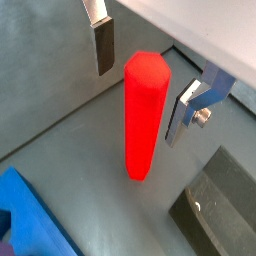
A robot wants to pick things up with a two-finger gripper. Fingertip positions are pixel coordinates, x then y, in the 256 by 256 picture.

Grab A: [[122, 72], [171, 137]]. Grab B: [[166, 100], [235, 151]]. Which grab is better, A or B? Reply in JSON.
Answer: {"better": "A", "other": "finger_hits_object"}

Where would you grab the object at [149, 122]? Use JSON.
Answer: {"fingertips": [[113, 95], [174, 105]]}

